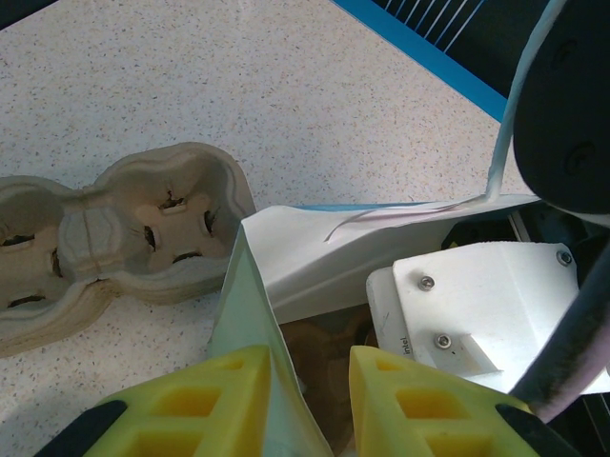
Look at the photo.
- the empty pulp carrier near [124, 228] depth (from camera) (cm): 25.0
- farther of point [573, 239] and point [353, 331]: point [353, 331]
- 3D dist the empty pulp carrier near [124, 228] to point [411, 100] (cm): 39.5
